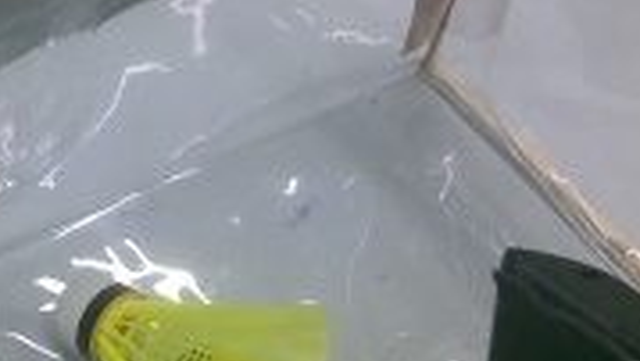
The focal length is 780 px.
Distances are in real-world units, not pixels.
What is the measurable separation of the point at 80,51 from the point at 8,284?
4.36 inches

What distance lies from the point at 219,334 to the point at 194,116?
0.118 m

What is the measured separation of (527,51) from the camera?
0.347m

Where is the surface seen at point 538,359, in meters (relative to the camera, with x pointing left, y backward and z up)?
(-0.024, -0.094, -0.021)

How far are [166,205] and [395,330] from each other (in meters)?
0.092

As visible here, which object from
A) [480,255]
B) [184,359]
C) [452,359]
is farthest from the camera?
[480,255]

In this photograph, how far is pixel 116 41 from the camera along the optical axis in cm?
32.3

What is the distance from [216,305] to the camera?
21.8 centimetres

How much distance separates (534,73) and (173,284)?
173 mm

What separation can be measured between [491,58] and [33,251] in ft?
0.657

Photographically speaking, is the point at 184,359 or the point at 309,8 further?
the point at 309,8

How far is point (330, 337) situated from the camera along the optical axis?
260 mm

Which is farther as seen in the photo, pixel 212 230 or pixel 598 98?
pixel 598 98

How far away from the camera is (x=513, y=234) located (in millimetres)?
293

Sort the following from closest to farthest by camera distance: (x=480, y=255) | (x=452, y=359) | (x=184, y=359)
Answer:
(x=184, y=359) < (x=452, y=359) < (x=480, y=255)

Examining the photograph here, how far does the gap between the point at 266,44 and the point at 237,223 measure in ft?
0.289

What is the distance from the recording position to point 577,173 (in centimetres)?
31.2

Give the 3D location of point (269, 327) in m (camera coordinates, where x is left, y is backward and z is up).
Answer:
(0.014, -0.214, -0.040)

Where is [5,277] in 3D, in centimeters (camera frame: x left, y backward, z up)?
(10.9, -25.4, -3.3)

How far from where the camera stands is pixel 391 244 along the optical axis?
0.284m

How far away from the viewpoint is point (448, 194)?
0.299 m

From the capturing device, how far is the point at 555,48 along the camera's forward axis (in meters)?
0.350

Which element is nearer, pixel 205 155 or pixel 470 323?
pixel 470 323
